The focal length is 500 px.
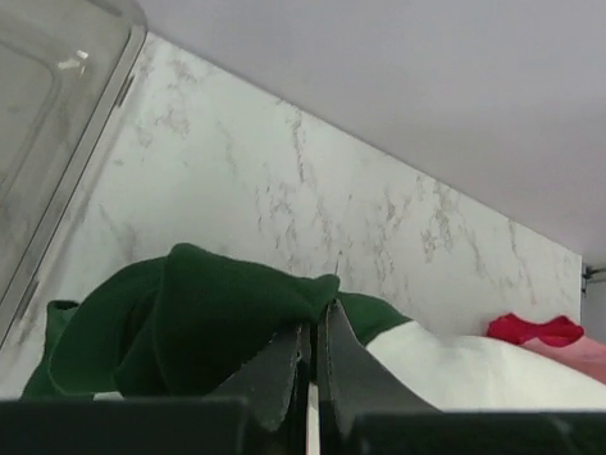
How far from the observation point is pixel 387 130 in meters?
0.699

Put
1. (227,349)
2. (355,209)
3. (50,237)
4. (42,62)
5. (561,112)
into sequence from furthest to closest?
1. (355,209)
2. (561,112)
3. (42,62)
4. (50,237)
5. (227,349)

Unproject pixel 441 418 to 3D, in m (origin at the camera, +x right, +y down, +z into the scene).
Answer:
(0.009, 0.013, 0.032)

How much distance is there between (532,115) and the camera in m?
0.601

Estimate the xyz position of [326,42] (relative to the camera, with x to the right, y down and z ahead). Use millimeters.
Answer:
(26, -207, 571)

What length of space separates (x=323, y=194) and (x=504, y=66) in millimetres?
270

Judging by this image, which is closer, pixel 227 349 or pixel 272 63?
pixel 227 349

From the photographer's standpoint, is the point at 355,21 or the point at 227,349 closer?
the point at 227,349

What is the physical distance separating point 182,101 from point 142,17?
101mm

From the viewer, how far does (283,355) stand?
0.317 ft

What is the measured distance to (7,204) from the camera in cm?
50.1

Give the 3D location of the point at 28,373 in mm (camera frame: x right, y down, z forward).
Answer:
(-260, 139, 477)

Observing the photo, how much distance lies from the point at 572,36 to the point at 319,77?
0.926ft

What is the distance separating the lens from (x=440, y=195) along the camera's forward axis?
78.7 centimetres

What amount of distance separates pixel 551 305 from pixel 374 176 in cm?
41.2

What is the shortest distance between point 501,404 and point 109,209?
0.435m

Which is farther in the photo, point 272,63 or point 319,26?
point 272,63

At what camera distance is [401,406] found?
0.232ft

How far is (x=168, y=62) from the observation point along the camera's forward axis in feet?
2.029

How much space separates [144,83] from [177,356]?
52.3 centimetres

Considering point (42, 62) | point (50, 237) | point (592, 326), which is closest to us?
point (50, 237)

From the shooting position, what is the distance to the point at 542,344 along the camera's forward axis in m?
0.720

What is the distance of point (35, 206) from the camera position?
51.2 cm
